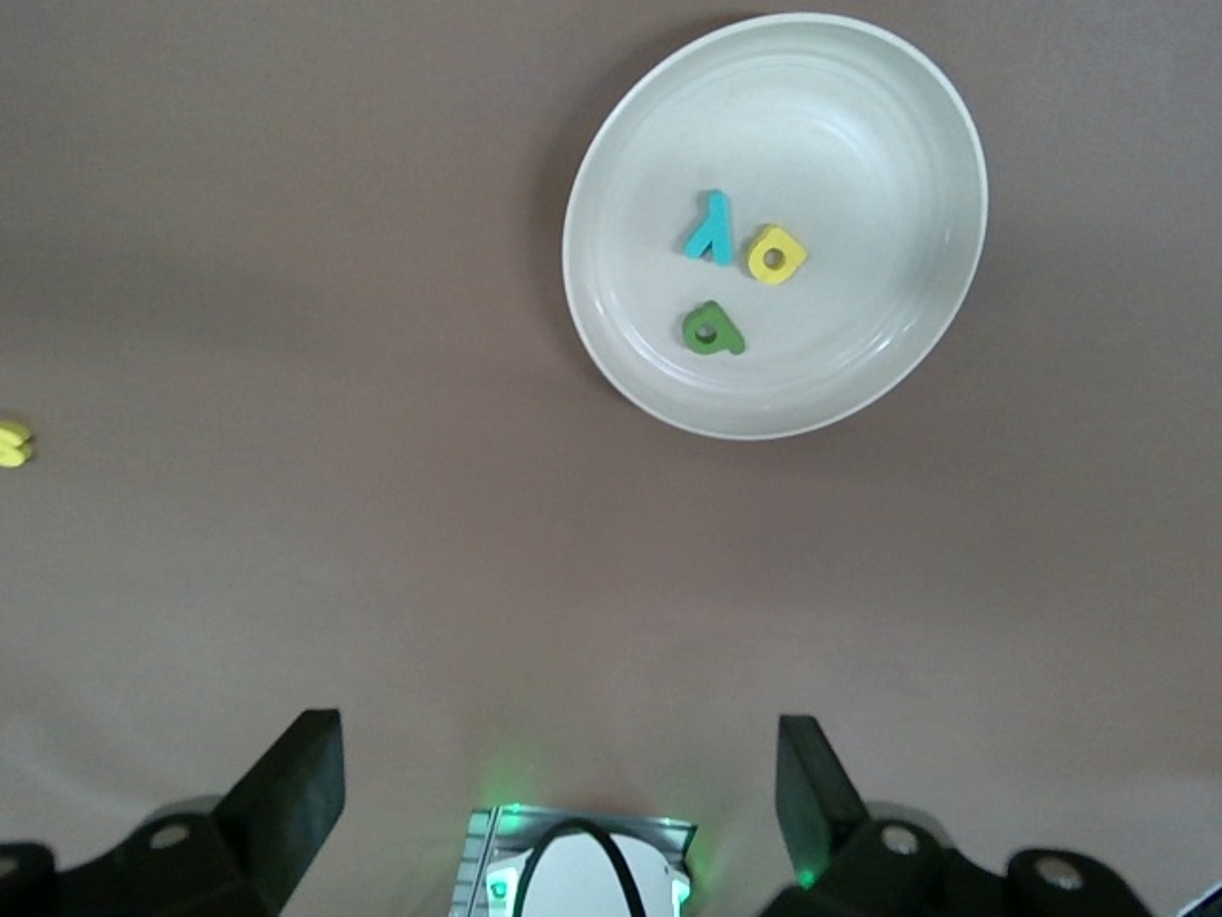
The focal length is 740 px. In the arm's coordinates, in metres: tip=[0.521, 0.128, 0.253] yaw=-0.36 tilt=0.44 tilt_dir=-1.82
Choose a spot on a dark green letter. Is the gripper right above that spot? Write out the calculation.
Dark green letter: at (711, 329)
Where the gripper would land: (563, 318)
Error right in the picture ≈ 0.076 m
Error up in the picture ≈ -0.006 m
Picture right, in the arm's axes = (cos(yaw), sin(yaw)) = (cos(-0.36), sin(-0.36)) = (0.936, -0.352)
Picture up, in the arm's axes = (-sin(yaw), cos(yaw)) = (0.352, 0.936)
Move = error right × picture right + error up × picture up = 0.076 × (0.936, -0.352) + (-0.006) × (0.352, 0.936) = (0.069, -0.032) m
Target = tip + move = (0.521, 0.128) + (0.069, -0.032) = (0.590, 0.096) m
Length of the move = √(0.069² + (-0.032)²) = 0.076 m
Lined up (within 0.02 m)? 0.076 ≥ 0.02, so no
